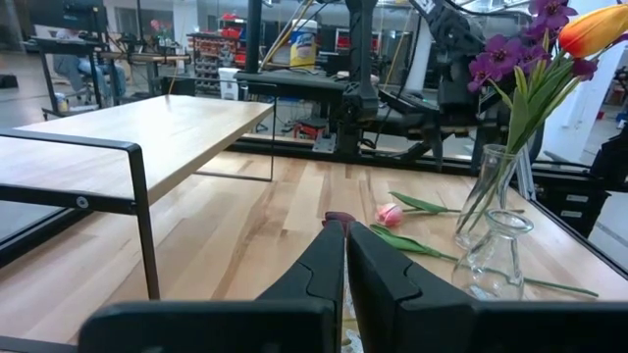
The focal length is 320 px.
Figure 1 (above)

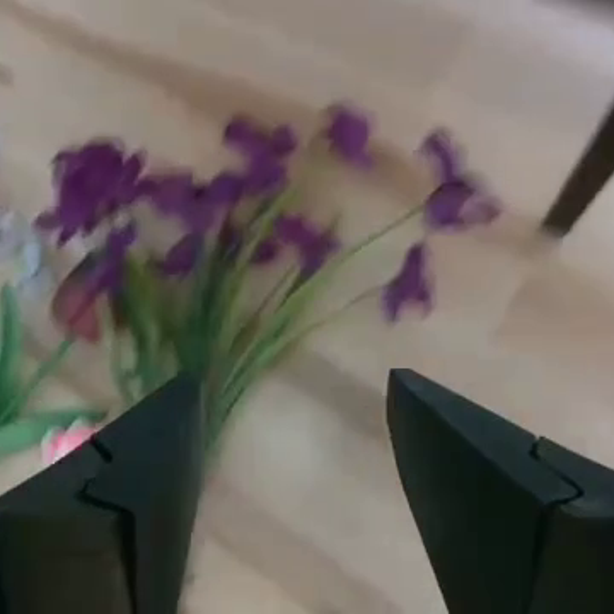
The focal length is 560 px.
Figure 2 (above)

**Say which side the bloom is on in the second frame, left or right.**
Right

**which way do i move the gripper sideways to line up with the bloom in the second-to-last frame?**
Right

